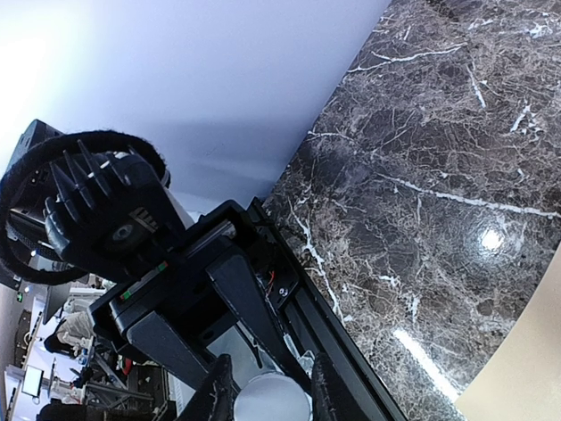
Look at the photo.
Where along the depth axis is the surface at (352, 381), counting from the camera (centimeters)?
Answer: ~7.3 centimeters
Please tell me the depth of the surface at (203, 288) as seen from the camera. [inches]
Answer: ~5.7 inches
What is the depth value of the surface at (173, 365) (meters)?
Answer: ~0.115 meters
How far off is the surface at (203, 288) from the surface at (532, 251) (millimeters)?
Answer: ~268 millimeters
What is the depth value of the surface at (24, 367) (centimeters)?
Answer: ~217.2 centimeters
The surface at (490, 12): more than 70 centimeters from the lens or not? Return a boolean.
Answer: false
